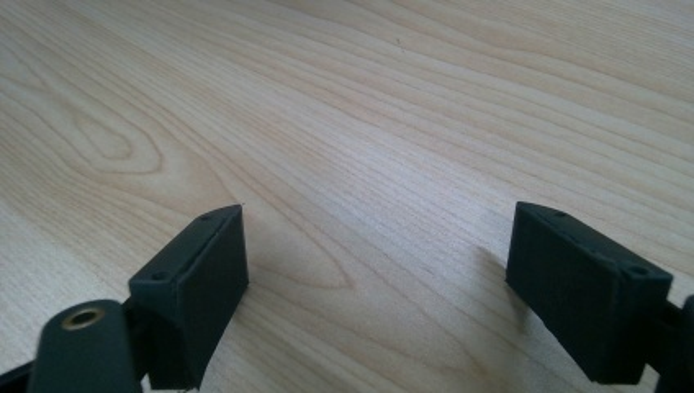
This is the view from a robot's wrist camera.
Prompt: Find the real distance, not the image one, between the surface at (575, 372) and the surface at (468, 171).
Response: 6.5 cm

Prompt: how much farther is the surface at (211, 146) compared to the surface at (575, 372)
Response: 3.6 cm

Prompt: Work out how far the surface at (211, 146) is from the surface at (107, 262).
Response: 5.0 cm

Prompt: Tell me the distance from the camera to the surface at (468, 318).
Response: 9.7 cm

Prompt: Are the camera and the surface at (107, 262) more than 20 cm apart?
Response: No

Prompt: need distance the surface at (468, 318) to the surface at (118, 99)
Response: 14.8 cm

